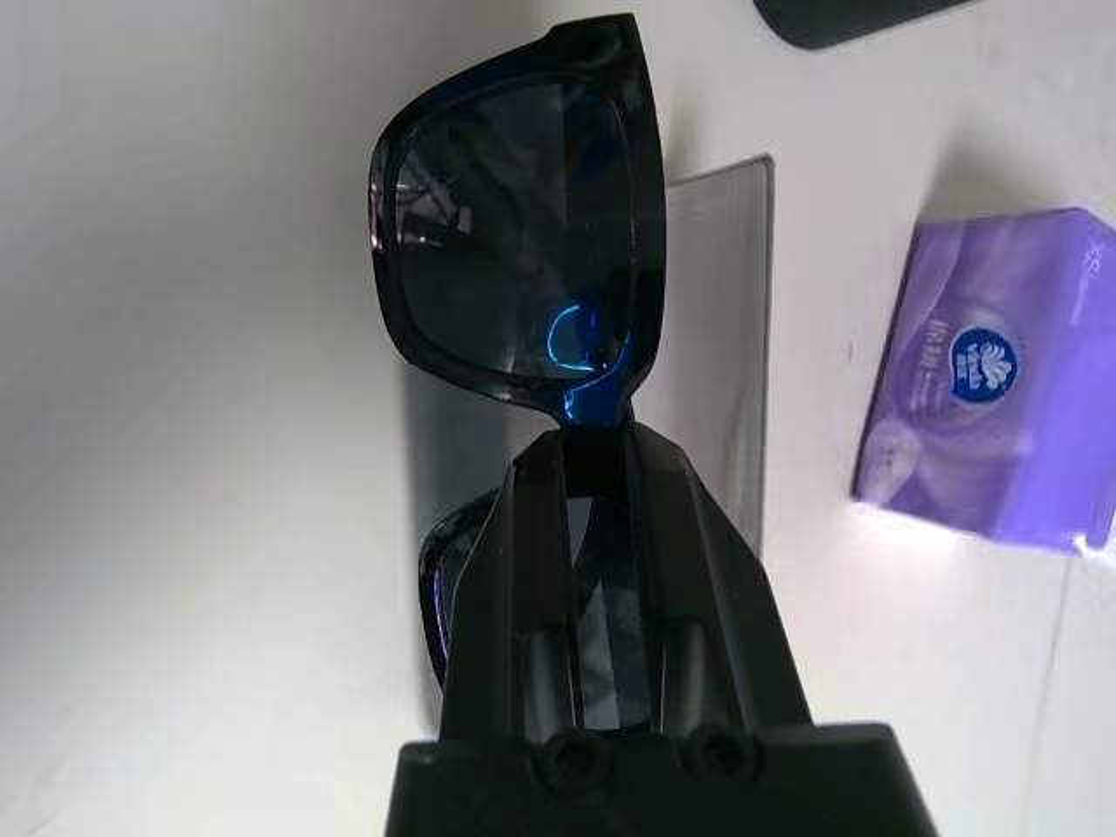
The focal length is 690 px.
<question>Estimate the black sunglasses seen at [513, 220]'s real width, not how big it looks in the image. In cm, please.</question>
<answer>5.2 cm</answer>
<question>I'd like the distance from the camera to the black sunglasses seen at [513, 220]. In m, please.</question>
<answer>0.118 m</answer>
